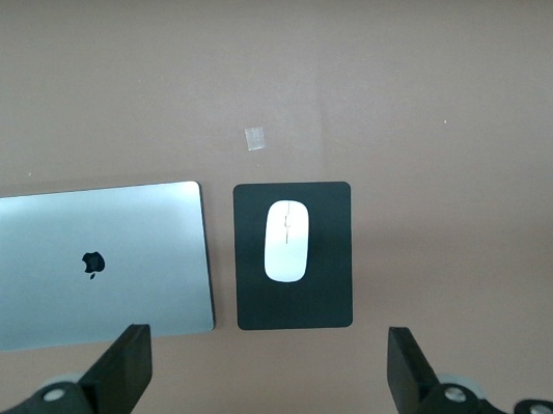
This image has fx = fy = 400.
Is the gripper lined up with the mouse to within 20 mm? no
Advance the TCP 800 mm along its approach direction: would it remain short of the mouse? no
